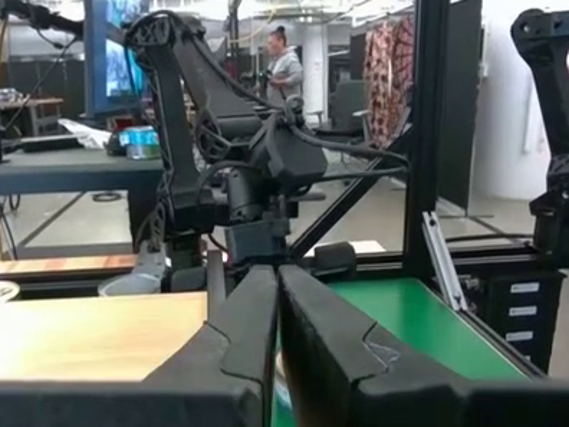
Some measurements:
[request] the depth at the surface at column 260, row 33?
A. 4 ft B. 8 ft C. 34 ft D. 16 ft
[reply] D. 16 ft
[request] Of the two, the surface at column 486, row 223 and the surface at column 331, row 65, which is closest to the camera?
A. the surface at column 331, row 65 B. the surface at column 486, row 223
[reply] B. the surface at column 486, row 223
[request] What's the difference between how far the surface at column 398, row 3 is and how far the surface at column 178, row 370 is from the camera?
A. 61 ft B. 26 ft C. 17 ft D. 40 ft
[reply] C. 17 ft
